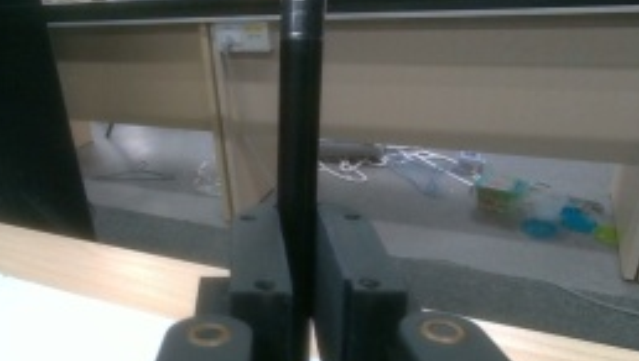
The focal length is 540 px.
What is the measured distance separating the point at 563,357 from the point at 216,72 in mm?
1325

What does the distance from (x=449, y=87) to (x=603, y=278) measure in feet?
2.118

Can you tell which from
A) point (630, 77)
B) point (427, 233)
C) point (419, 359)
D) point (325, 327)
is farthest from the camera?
point (427, 233)

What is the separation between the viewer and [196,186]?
2.044 metres

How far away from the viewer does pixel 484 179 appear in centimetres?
186.6

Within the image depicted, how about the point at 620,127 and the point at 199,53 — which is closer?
the point at 620,127

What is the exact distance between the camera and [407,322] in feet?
0.239

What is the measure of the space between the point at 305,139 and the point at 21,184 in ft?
4.272

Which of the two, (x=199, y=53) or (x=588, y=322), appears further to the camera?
(x=199, y=53)

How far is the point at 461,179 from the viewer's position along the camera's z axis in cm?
202.7

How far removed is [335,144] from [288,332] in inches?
83.15

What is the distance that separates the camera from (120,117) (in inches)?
68.46

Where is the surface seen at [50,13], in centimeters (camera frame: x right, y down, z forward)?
(-62.9, -39.4, 121.1)

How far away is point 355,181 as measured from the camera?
80.39 inches

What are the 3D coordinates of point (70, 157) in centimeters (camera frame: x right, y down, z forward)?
(-60.3, -5.9, 124.4)

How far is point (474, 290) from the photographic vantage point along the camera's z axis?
1461 millimetres

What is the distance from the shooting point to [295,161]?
0.320 feet

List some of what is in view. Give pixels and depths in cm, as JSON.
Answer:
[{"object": "thin black pen", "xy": [298, 102], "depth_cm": 9.6}]
